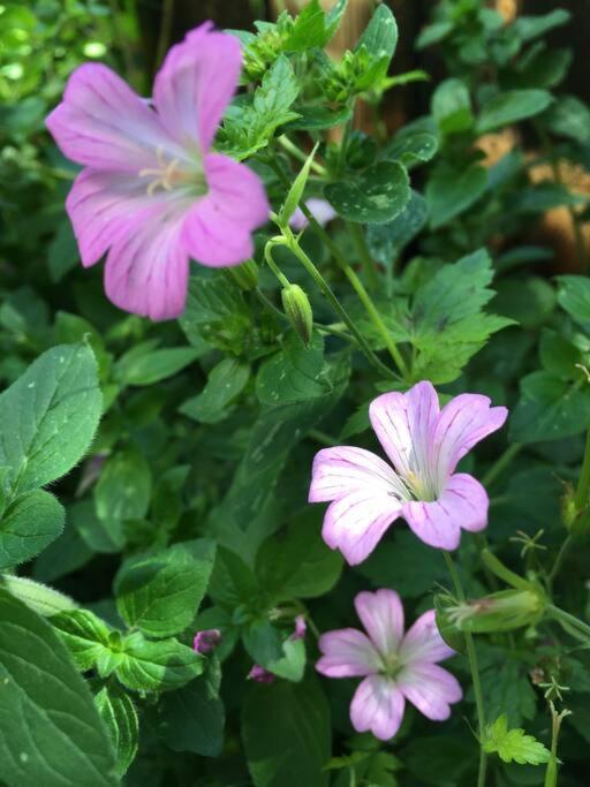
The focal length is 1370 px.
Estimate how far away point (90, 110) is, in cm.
18.4
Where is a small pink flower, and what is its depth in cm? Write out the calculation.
Location: (157, 174)
Endpoints: (154, 319), (173, 47)
Size in the image = √((173 − 154)² + (319 − 47)²) = 273 px
True size ≈ 3.6 cm
Distance = focal length × true size / size in the image = 1370 × 3.6 / 273 = 18.1 cm
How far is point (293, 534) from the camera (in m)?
0.236
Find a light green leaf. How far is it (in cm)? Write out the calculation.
Location: (165, 588)
Endpoints: (126, 621), (213, 545)
Size in the image = √((213 − 126)² + (621 − 545)²) = 116 px
True size ≈ 1.8 cm
Distance = focal length × true size / size in the image = 1370 × 1.8 / 116 = 21.3 cm
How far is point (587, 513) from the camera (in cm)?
20.1
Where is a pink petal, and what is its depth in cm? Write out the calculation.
Location: (197, 85)
Endpoints: (180, 144), (210, 23)
Size in the image = √((210 − 180)² + (144 − 23)²) = 125 px
True size ≈ 1.6 cm
Distance = focal length × true size / size in the image = 1370 × 1.6 / 125 = 17.5 cm
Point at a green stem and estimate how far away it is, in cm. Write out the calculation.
Location: (337, 305)
Endpoints: (288, 237), (390, 377)
Size in the image = √((390 − 288)² + (377 − 237)²) = 173 px
True size ≈ 2.4 cm
Distance = focal length × true size / size in the image = 1370 × 2.4 / 173 = 19.0 cm
